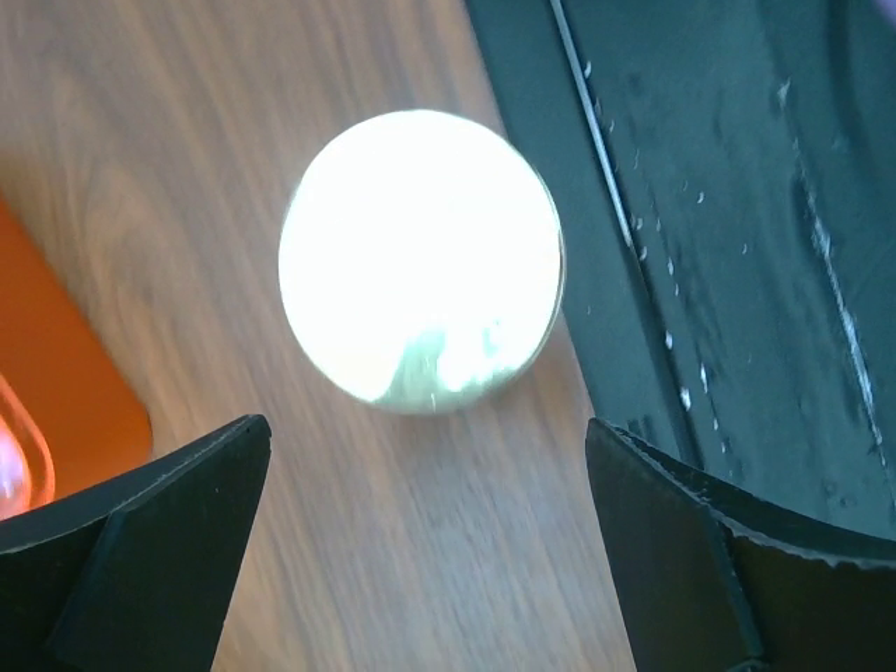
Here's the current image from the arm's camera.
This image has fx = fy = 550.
[INFO] the round lid measured width (cm): 8.1
[INFO] the round lid z-depth (cm): 14.6
